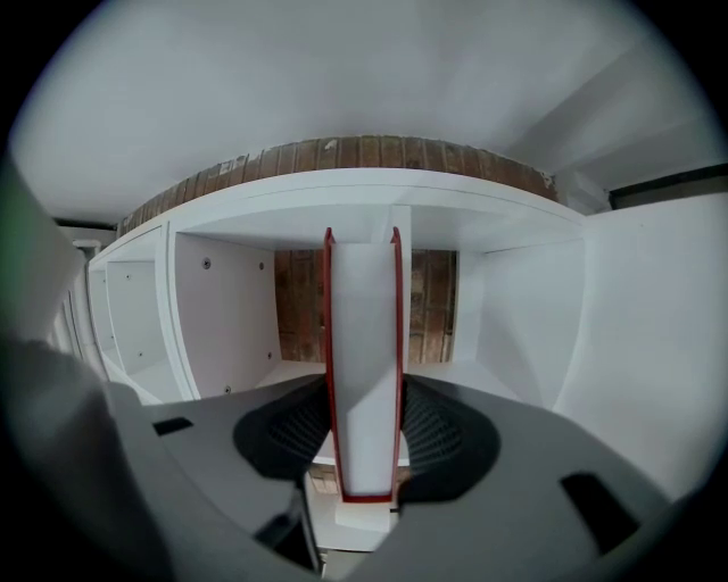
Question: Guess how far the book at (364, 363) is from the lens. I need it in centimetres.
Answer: About 8.6 centimetres.

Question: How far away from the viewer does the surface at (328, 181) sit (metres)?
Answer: About 0.114 metres.

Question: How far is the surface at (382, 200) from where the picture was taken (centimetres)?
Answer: About 11.6 centimetres.

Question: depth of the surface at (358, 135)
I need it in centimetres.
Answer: About 38.1 centimetres.

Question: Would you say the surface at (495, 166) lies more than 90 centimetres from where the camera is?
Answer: No.

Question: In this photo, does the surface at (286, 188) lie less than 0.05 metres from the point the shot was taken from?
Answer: No.

